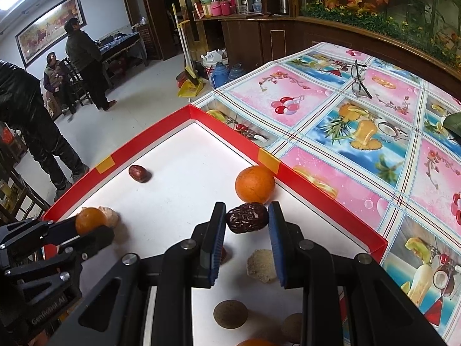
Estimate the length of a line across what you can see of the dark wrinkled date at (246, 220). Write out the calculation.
Actual size ≈ 1.8 cm
Opposite edges: (244, 203), (249, 232)
Apparent size = √((249 - 244)² + (232 - 203)²) = 29 px
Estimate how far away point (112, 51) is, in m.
2.19
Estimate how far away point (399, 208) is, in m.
0.14
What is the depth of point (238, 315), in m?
0.09
